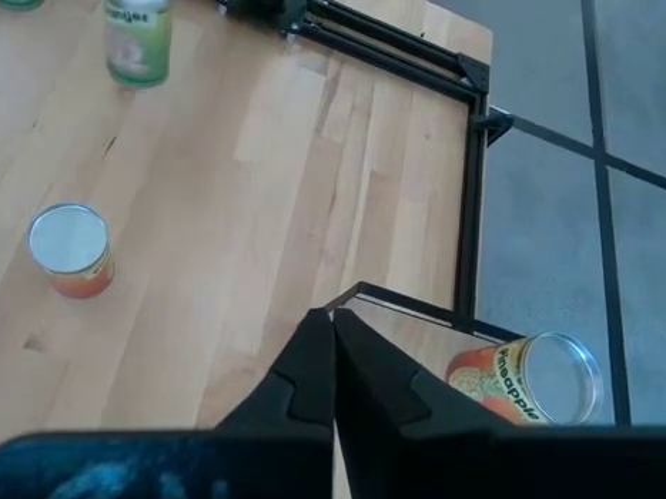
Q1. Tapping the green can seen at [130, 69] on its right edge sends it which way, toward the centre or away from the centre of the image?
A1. away from the centre

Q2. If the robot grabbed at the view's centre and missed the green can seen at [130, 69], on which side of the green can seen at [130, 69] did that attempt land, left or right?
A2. right

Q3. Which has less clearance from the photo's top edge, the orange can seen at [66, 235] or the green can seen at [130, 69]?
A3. the green can

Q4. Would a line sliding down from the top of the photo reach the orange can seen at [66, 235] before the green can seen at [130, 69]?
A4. no

